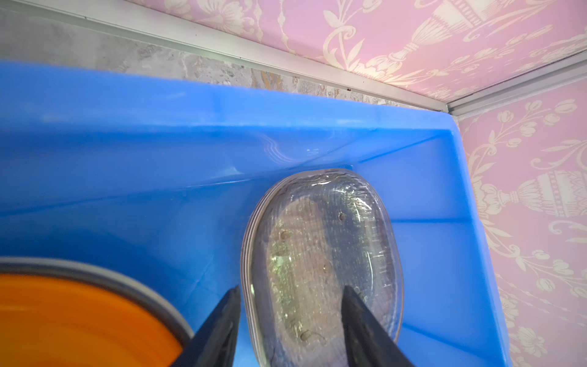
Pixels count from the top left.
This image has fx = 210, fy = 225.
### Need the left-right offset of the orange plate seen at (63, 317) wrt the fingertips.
left 7.4 cm

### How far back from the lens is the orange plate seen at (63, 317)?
6.8 cm

